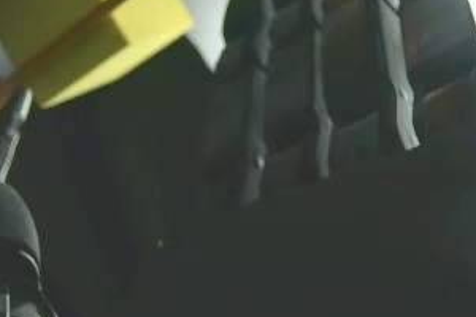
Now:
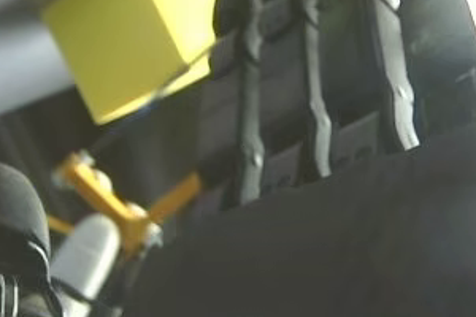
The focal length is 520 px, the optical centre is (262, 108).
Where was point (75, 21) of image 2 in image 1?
[7, 2]
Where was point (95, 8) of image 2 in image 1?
out of view
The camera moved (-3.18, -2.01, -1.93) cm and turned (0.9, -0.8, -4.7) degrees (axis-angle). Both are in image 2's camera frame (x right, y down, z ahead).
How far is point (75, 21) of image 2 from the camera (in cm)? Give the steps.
Match in image 1: (7, 2)
Lens distortion: small
Without the rotation = (7, 2) rotated by (-0.9, 0.8, 4.7) degrees = (26, -9)
Disparity in x = 26 - 75 = -49 px
Pixels from centre = 26 - 262 = -236 px
Depth = (focal length * move right - pixels from centre * move ahead) / disparity = (520 * (-3.18) - (-236) * (-1.93)) / (-49) = (-1653.6 - 455.48) / (-49) = -2109.08 / (-49) = 43.0 cm
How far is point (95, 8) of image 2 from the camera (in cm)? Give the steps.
Match in image 1: out of view, so can't triangulate
Estimated depth: about 41.7 cm
